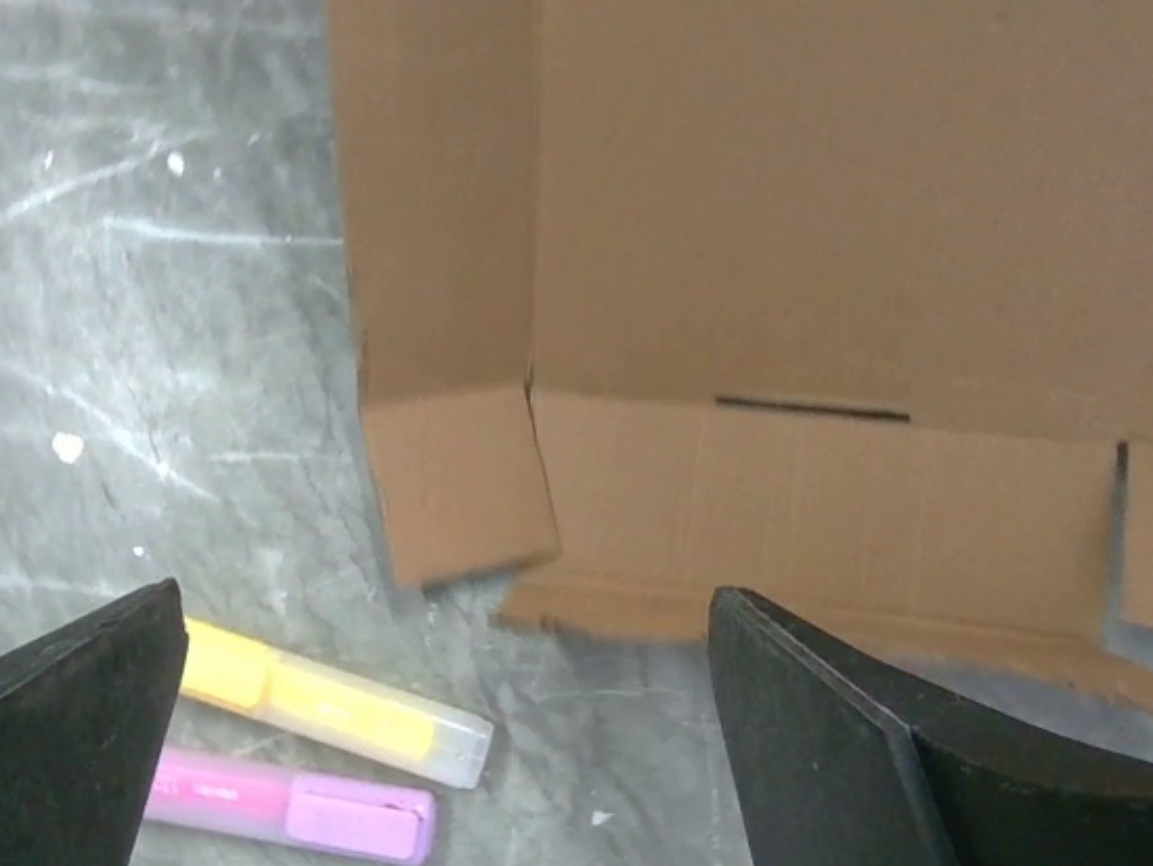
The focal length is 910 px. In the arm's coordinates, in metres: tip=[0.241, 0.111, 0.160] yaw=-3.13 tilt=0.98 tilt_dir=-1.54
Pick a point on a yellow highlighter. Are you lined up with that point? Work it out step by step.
Yellow highlighter: at (294, 693)
Spot straight below the gripper: (477, 606)
Error right in the image ≈ -0.057 m
Error up in the image ≈ -0.026 m
Image right, in the arm's axes = (cos(yaw), sin(yaw)) = (cos(-3.13), sin(-3.13)) = (-1.000, -0.012)
Image up, in the arm's axes = (-sin(yaw), cos(yaw)) = (0.012, -1.000)
Move = error right · image right + error up · image up = -0.057 · (-1.000, -0.012) + (-0.026) · (0.012, -1.000) = (0.057, 0.027) m
New position = tip + move = (0.241, 0.111) + (0.057, 0.027) = (0.298, 0.138) m
Distance to move = √(0.057² + 0.027²) = 0.063 m
Lined up (within 0.02 m)? 0.063 ≥ 0.02, so no
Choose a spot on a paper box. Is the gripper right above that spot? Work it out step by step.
Paper box: at (818, 267)
Spot straight below the gripper: (477, 606)
Error right in the image ≈ 0.103 m
Error up in the image ≈ 0.101 m
Image right, in the arm's axes = (cos(yaw), sin(yaw)) = (cos(-3.13), sin(-3.13)) = (-1.000, -0.012)
Image up, in the arm's axes = (-sin(yaw), cos(yaw)) = (0.012, -1.000)
Move = error right · image right + error up · image up = 0.103 · (-1.000, -0.012) + 0.101 · (0.012, -1.000) = (-0.102, -0.102) m
New position = tip + move = (0.241, 0.111) + (-0.102, -0.102) = (0.139, 0.009) m
Distance to move = √((-0.102)² + (-0.102)²) = 0.144 m
Lined up (within 0.02 m)? 0.144 ≥ 0.02, so no
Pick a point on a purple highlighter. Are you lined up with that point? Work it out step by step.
Purple highlighter: at (244, 797)
Spot straight below the gripper: (477, 606)
Error right in the image ≈ -0.073 m
Error up in the image ≈ -0.059 m
Image right, in the arm's axes = (cos(yaw), sin(yaw)) = (cos(-3.13), sin(-3.13)) = (-1.000, -0.012)
Image up, in the arm's axes = (-sin(yaw), cos(yaw)) = (0.012, -1.000)
Move = error right · image right + error up · image up = -0.073 · (-1.000, -0.012) + (-0.059) · (0.012, -1.000) = (0.072, 0.060) m
New position = tip + move = (0.241, 0.111) + (0.072, 0.060) = (0.313, 0.171) m
Distance to move = √(0.072² + 0.060²) = 0.094 m
Lined up (within 0.02 m)? 0.094 ≥ 0.02, so no
